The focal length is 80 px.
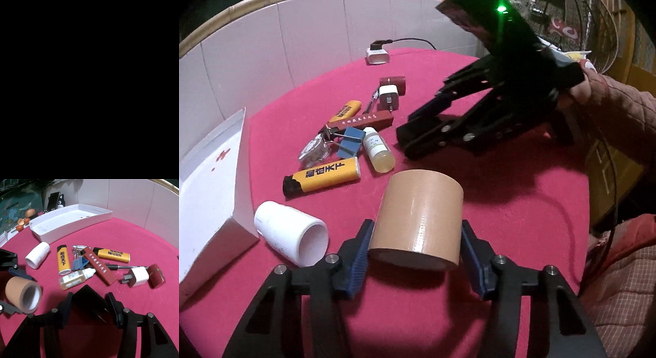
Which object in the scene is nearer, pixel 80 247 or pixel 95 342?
pixel 95 342

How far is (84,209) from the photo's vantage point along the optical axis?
393 millimetres

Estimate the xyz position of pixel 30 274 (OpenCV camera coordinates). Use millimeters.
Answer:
(-127, 11, 151)

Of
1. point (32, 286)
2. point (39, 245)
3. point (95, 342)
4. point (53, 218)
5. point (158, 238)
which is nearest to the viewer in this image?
point (95, 342)

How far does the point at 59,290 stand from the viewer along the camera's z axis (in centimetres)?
13.1

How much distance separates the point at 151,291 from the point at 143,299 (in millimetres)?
27

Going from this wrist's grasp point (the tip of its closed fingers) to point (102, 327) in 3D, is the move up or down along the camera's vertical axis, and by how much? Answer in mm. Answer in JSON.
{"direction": "down", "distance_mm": 39}

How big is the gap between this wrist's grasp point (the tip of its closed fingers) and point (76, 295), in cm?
3.1

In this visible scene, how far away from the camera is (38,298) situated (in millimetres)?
113

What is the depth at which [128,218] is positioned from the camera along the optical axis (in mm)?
309

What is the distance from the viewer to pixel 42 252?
0.16 metres

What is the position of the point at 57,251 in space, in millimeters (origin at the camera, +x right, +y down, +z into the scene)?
(-70, -39, 176)

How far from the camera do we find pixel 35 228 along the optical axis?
11.75 inches

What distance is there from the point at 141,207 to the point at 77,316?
1.381 ft

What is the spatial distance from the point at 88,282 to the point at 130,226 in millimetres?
300

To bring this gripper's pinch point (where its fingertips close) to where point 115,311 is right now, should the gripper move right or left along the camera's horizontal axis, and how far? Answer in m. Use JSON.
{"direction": "right", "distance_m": 0.024}

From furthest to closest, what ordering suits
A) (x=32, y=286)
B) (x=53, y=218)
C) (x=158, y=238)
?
(x=53, y=218) > (x=158, y=238) > (x=32, y=286)

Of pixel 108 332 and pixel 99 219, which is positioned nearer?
pixel 108 332

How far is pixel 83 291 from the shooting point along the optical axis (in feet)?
0.35

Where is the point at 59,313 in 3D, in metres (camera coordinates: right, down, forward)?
(-0.030, 0.045, 0.073)

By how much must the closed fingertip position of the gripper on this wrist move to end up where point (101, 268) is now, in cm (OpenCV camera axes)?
(1.6, -4.2, 0.6)

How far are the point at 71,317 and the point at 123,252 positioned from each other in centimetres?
15.3

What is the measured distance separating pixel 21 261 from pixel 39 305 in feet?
0.48

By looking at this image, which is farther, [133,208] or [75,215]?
[75,215]

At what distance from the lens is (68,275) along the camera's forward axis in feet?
0.41

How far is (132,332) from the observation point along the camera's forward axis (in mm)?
45

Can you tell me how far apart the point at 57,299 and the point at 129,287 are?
12.0cm
